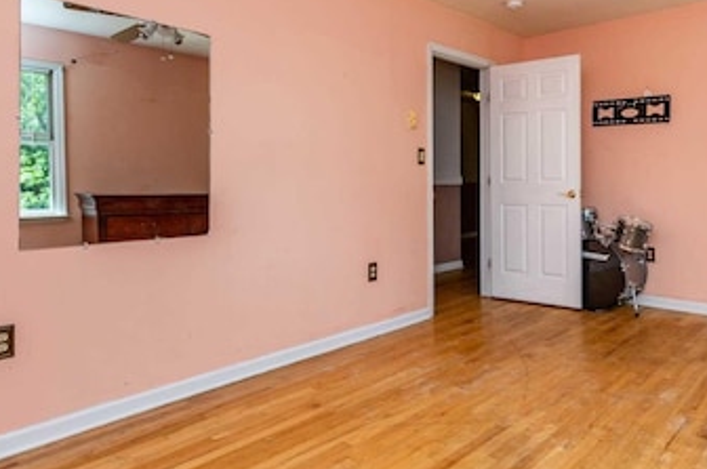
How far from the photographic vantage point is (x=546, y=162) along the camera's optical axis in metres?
4.20

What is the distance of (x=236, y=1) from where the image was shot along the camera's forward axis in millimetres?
2929

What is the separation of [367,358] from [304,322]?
0.43 m

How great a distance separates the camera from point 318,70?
332 cm

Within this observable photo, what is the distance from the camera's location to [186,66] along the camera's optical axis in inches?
110

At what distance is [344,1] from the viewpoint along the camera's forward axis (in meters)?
3.41

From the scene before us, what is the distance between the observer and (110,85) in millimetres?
2606

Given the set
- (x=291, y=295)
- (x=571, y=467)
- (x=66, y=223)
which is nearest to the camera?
(x=571, y=467)

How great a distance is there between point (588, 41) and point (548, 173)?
126 centimetres

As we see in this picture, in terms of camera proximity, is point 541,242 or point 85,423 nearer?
point 85,423

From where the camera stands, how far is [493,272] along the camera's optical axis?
4682 millimetres

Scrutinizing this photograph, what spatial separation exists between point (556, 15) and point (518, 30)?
51 cm

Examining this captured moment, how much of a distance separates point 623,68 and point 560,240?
5.03ft

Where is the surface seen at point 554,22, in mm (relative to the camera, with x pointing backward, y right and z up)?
(-4298, 1708, 1799)

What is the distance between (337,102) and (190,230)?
1.20 meters

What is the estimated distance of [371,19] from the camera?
3587 mm

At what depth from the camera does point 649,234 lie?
160 inches

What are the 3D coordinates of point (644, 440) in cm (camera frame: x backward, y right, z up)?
(-212, 117, -82)

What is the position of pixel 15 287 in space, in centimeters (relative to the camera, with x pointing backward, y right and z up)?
(-243, -127, -18)

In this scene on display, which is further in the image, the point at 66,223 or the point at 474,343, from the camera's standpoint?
the point at 474,343

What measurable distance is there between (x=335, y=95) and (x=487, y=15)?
1710mm

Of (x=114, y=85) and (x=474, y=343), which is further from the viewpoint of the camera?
(x=474, y=343)

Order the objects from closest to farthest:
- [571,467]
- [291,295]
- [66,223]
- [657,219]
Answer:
1. [571,467]
2. [66,223]
3. [291,295]
4. [657,219]
